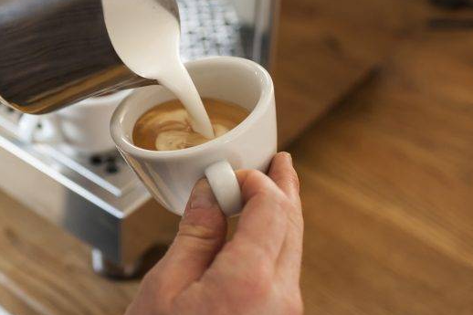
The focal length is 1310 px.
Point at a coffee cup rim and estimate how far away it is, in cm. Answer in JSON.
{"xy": [208, 144], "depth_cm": 66.5}
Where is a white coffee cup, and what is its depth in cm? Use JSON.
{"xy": [214, 152], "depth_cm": 66.7}
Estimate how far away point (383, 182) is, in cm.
97.9
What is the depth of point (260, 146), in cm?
68.8
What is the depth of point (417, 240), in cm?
91.8
